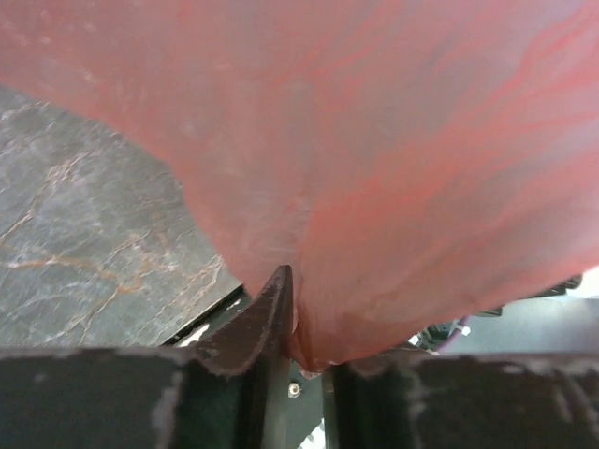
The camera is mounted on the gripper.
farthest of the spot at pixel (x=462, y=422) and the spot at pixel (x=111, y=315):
the spot at pixel (x=111, y=315)
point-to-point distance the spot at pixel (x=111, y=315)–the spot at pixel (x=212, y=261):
69 millimeters
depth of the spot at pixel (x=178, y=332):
260 millimeters
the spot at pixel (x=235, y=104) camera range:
278 millimeters
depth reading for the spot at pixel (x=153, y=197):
262 millimeters
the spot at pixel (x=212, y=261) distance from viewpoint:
275 millimeters
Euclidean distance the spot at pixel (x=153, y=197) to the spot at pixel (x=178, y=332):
88 millimeters
